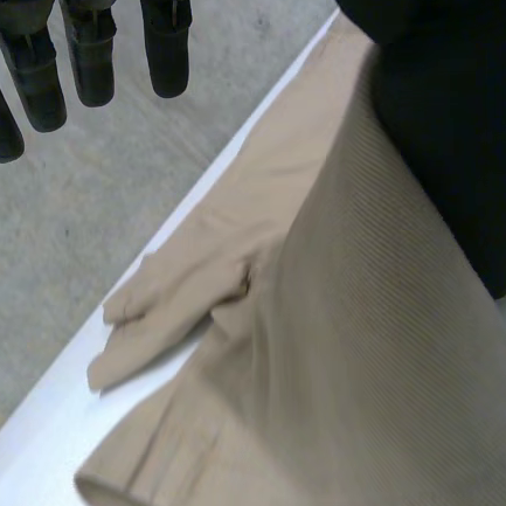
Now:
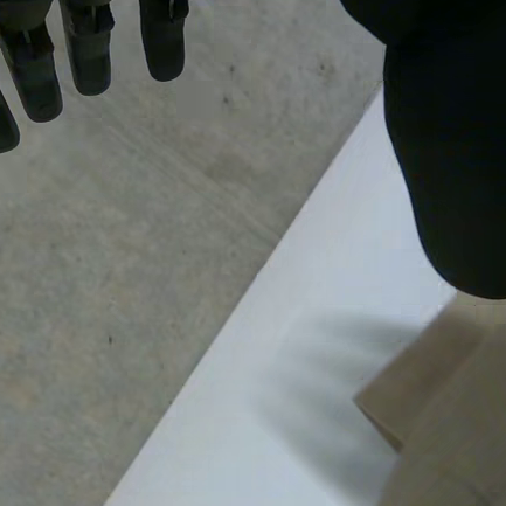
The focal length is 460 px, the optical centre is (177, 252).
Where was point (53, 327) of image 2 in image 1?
[21, 219]
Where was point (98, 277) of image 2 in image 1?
[60, 181]
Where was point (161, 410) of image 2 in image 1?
[105, 291]
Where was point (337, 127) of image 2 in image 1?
[266, 75]
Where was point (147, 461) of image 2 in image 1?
[91, 324]
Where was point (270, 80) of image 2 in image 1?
[215, 27]
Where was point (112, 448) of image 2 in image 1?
[65, 316]
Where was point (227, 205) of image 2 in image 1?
[170, 131]
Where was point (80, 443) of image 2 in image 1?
[39, 311]
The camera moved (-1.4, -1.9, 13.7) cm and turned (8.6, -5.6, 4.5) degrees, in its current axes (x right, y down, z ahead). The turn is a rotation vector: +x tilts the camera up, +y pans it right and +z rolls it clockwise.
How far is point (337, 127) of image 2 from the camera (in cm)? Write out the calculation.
Match in image 1: (266, 75)
Lens distortion: small
Corrected for the turn = (266, 75) rotated by (-8.6, 5.6, -4.5) degrees = (297, 140)
Disparity in x = 297 − 337 = -40 px
Pixels from centre = 297 − 177 = 120 px
Depth = (focal length × move right − pixels from centre × move ahead) ÷ disparity = (460 × (-1.4) − 120 × 13.7) ÷ (-40) = (-644 − 1644) ÷ (-40) = -2288 ÷ (-40) = 57.2 cm
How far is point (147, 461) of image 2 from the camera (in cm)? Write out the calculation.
Match in image 1: (91, 324)
Lens distortion: small
Corrected for the turn = (91, 324) rotated by (-8.6, 5.6, -4.5) degrees = (143, 401)
Disparity in y = 401 − 461 = -60 px
Pixels from centre = 401 − 252 = 149 px
Depth = (focal length × move down − pixels from centre × move ahead) ÷ disparity = (460 × (-1.9) − 149 × 13.7) ÷ (-60) = (-874 − 2041.3) ÷ (-60) = -2915.3 ÷ (-60) = 48.6 cm
